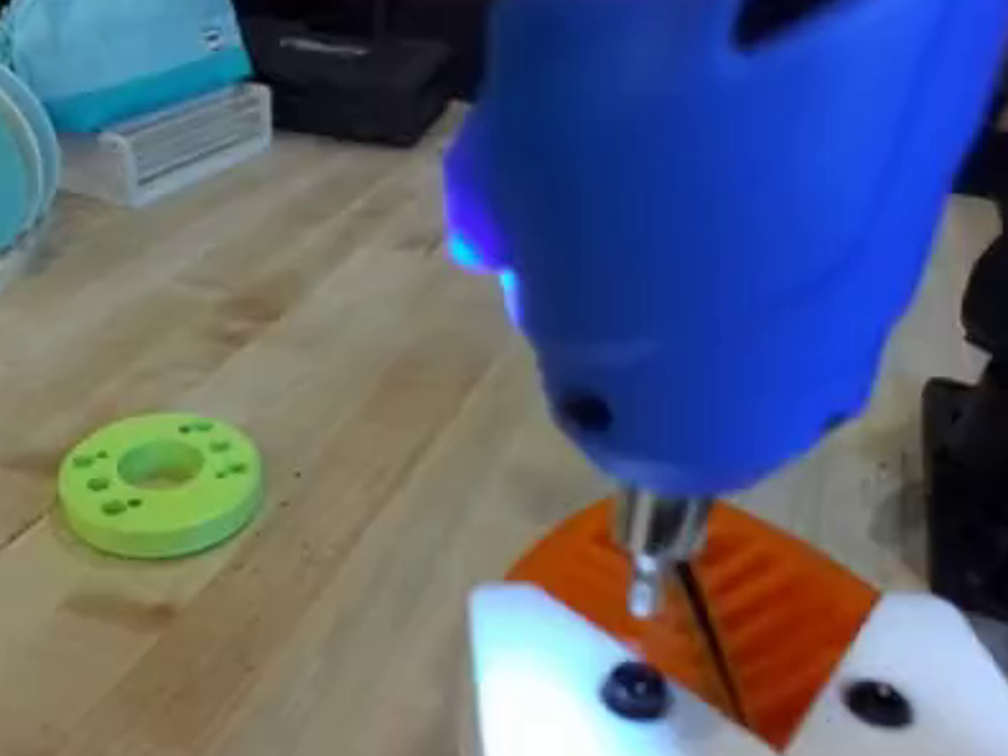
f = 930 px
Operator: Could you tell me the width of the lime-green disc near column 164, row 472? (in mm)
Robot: 88 millimeters
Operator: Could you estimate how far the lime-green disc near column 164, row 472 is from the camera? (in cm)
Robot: 44.3 centimeters
